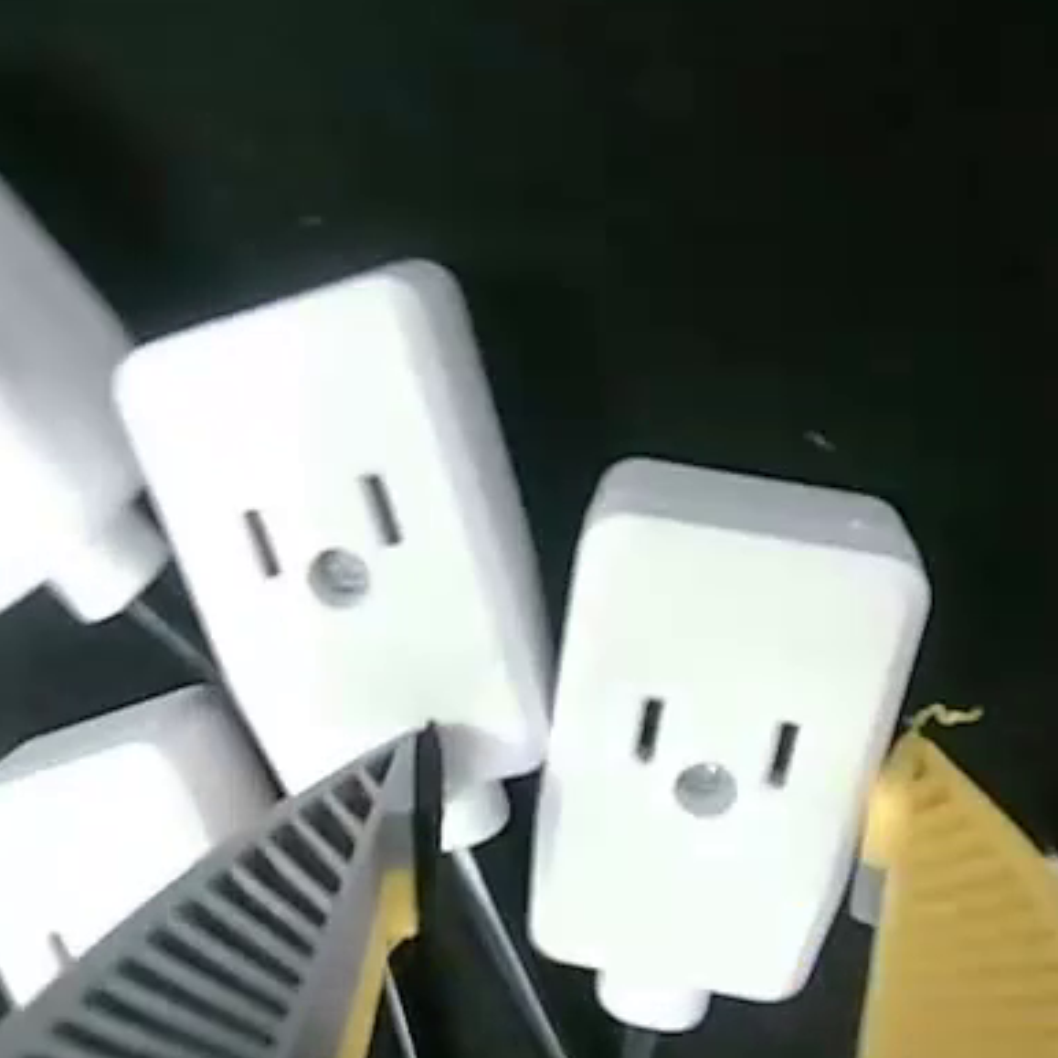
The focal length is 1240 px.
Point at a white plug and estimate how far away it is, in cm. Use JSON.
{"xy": [746, 609], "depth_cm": 11.6}
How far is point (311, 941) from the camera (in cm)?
9.7
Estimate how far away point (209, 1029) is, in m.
0.088
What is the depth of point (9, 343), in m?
0.122
